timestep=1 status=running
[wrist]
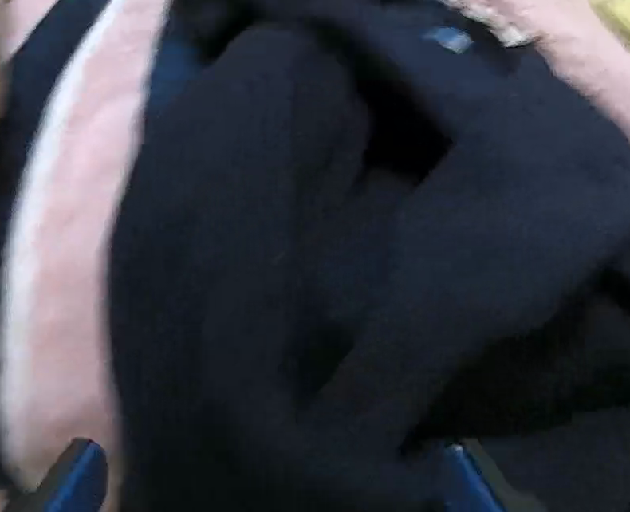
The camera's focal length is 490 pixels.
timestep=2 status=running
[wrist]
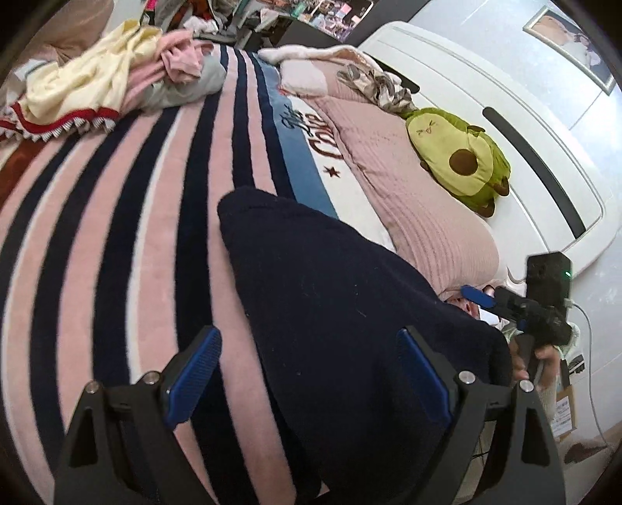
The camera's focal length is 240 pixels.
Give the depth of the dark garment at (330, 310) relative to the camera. 0.184 meters
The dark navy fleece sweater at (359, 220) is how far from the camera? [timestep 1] 0.176 meters
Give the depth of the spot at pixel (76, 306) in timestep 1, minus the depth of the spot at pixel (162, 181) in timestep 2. -0.086 meters
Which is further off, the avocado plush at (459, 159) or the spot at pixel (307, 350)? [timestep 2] the avocado plush at (459, 159)
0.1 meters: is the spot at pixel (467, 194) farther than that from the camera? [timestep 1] yes
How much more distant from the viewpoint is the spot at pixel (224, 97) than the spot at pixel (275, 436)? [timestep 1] 0.037 meters
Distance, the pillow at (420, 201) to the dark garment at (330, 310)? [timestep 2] 0.333 meters
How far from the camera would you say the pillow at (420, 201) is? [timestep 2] 0.407 meters
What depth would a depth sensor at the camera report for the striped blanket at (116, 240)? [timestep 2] 0.167 meters
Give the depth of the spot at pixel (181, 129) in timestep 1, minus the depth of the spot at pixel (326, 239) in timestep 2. -0.062 meters
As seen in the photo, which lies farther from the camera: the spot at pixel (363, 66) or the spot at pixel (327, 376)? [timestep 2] the spot at pixel (363, 66)
